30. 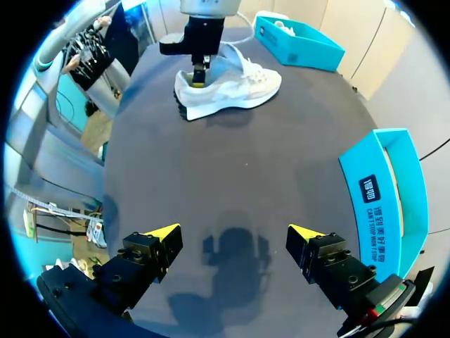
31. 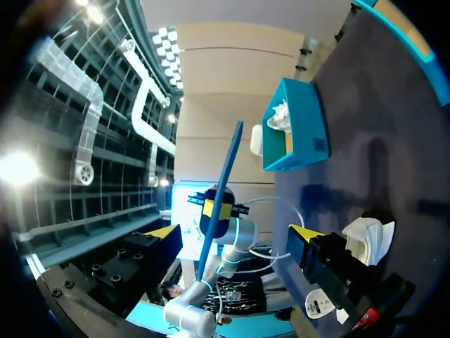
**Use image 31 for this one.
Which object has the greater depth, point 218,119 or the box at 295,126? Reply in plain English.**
It would be point 218,119.

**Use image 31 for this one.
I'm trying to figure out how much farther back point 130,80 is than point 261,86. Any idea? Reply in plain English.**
Around 0.911m deeper.

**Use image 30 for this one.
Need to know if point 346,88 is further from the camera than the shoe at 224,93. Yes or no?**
yes

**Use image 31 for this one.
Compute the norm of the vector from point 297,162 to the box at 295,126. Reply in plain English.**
Somewhere around 0.155m.

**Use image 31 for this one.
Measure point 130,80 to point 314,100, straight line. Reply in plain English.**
5.052m

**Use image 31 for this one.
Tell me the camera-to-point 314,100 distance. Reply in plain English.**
Its depth is about 0.433m.

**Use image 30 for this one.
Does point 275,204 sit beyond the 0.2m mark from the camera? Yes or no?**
yes

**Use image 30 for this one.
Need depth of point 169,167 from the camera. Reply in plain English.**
0.310m or so.

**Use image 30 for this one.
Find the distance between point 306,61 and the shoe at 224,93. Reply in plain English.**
Around 0.429m.

